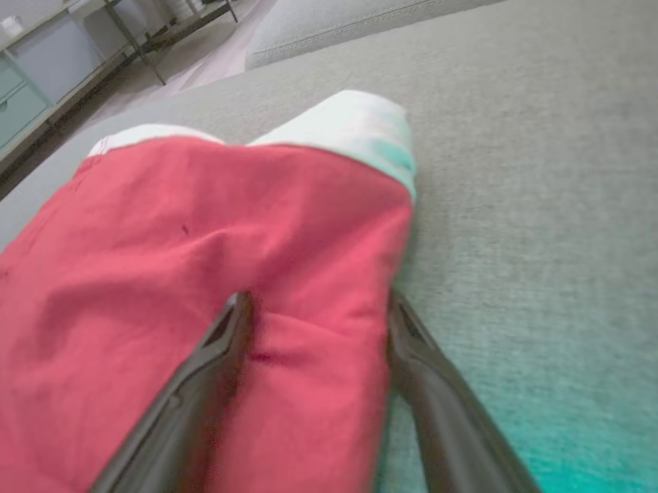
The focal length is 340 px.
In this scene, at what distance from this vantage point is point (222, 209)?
0.102 m

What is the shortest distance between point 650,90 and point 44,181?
45.7 cm

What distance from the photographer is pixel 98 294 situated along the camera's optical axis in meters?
0.093

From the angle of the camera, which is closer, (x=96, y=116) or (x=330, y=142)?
(x=330, y=142)

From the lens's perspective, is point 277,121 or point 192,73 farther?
point 192,73

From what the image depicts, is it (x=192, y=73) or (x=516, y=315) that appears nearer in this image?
(x=516, y=315)

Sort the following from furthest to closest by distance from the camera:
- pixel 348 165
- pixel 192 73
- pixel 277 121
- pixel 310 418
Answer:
1. pixel 192 73
2. pixel 277 121
3. pixel 348 165
4. pixel 310 418

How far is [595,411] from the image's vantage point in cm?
7.1

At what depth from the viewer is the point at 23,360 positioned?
9.0 centimetres

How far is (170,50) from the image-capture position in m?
2.371

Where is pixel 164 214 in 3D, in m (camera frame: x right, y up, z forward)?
(-0.052, 0.010, 0.104)

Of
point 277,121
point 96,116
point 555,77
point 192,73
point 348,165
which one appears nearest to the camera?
point 348,165

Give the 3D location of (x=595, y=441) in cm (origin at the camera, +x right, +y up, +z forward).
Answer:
(5.6, -4.0, 6.8)

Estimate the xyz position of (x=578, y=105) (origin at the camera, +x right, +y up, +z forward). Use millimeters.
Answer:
(91, 51, 129)

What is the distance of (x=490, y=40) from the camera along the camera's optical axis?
0.622ft

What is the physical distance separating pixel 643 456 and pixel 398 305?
2.29 inches

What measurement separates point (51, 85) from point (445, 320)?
98.40 inches

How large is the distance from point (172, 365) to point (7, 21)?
260.2 centimetres

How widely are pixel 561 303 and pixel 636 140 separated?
0.066 metres

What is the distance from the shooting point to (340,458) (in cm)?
6.9

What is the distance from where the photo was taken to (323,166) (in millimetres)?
97

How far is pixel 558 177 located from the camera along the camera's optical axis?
0.112m

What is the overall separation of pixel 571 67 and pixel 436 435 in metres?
0.158
